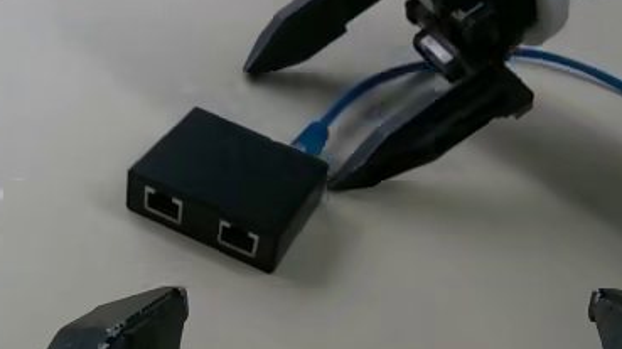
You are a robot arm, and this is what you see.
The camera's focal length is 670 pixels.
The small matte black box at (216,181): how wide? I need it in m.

Best guess: 0.059 meters.

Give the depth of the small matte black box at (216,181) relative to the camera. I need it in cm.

About 22.5 centimeters.

